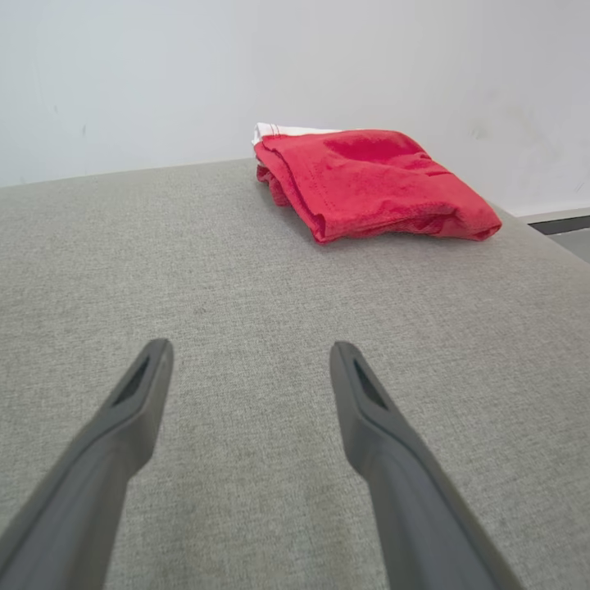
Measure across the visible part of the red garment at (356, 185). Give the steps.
Physical span ≈ 14.8 cm
Endpoints: (269, 187), (465, 184)
Span in pixels = sqrt((465 - 269)^2 + (187 - 184)^2) = 196 px
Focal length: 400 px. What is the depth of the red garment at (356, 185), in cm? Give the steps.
Depth = focal length * physical span / span in pixels = 400 * 14.8 / 196 = 30.2 cm
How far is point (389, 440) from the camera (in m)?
0.078
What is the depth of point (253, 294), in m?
0.241
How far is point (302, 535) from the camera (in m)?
0.147
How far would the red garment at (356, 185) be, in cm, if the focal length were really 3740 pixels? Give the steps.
Depth = focal length * physical span / span in pixels = 3740 * 14.8 / 196 = 282.4 cm
